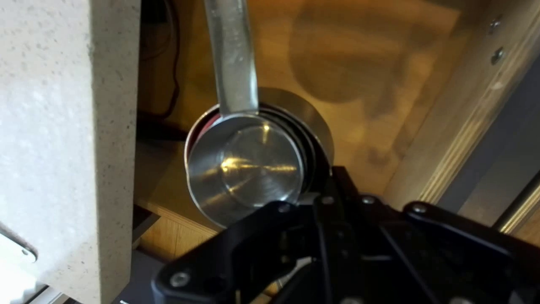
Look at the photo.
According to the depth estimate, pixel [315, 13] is 10.3in from the camera.
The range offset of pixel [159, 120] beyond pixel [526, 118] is 7.2in.
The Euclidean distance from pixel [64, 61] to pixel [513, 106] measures 9.4in.
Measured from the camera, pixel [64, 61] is 6.4in away.
